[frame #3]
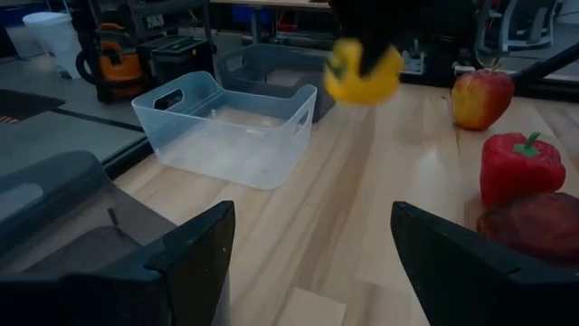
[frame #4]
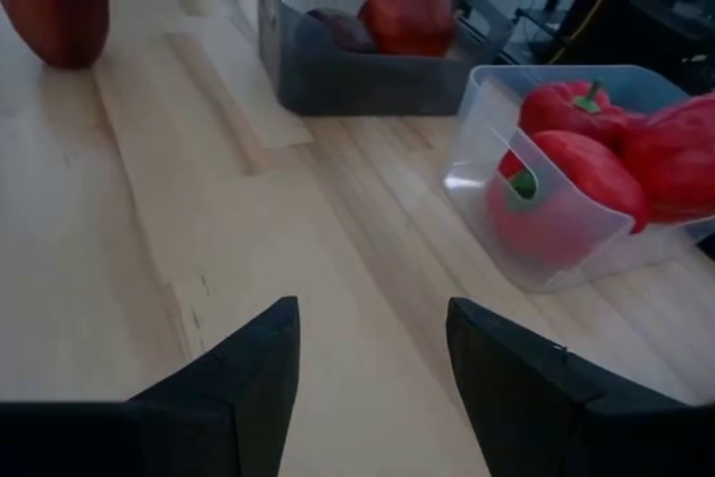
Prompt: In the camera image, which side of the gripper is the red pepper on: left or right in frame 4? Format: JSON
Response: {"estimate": "right"}

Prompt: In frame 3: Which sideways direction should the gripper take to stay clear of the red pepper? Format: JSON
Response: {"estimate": "left"}

